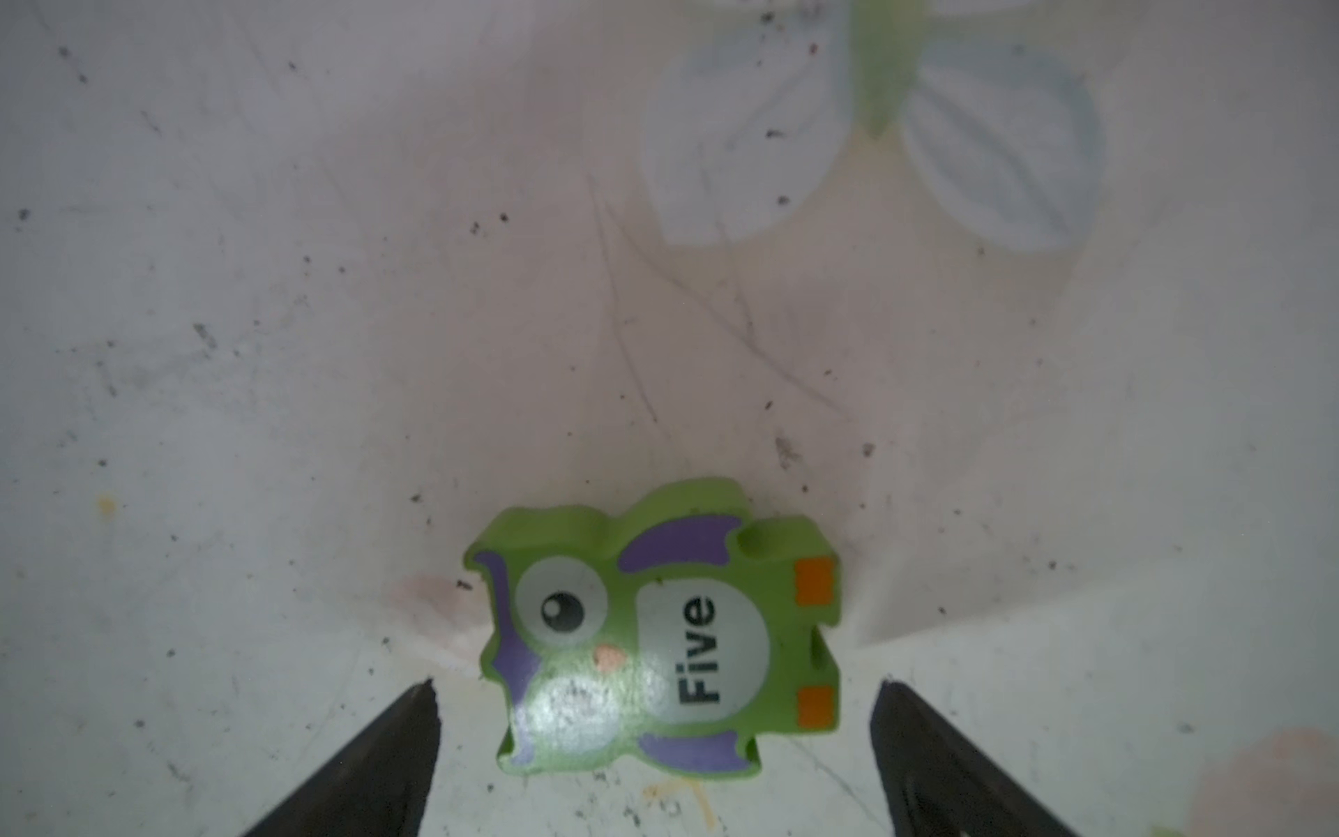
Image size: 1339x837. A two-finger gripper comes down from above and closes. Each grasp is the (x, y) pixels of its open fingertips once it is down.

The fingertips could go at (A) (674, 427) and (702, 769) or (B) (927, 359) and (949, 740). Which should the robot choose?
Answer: A

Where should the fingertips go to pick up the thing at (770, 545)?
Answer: [[470, 647], [866, 539]]

